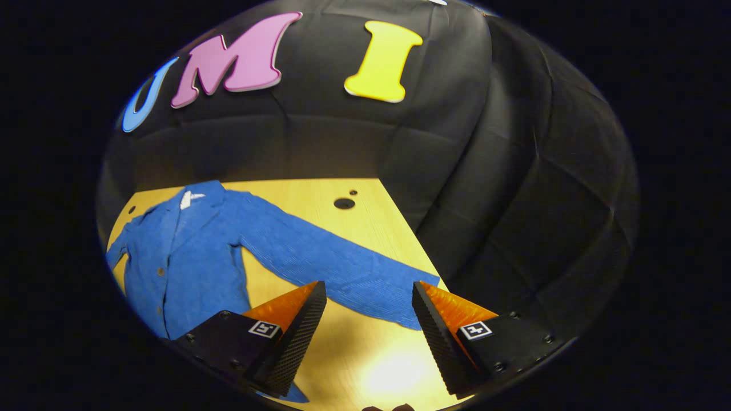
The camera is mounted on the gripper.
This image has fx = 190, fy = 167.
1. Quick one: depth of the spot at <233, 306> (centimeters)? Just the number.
18.0
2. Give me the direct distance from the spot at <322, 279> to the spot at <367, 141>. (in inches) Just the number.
17.6
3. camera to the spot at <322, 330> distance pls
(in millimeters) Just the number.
201
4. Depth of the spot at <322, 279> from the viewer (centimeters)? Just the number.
27.9
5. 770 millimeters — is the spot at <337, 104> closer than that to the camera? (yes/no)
Yes.
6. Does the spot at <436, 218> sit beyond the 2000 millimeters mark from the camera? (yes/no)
No.
